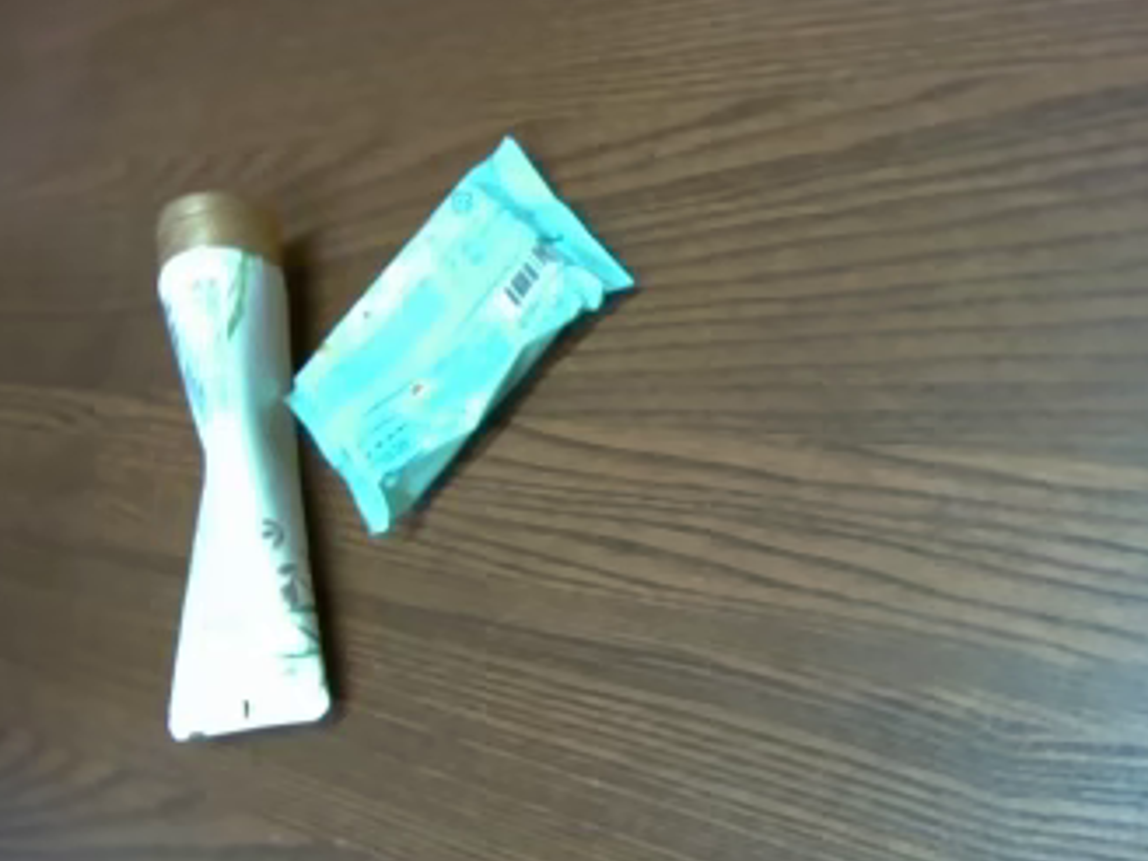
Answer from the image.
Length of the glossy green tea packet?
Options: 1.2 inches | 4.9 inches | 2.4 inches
4.9 inches
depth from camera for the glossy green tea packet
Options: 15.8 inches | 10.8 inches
15.8 inches
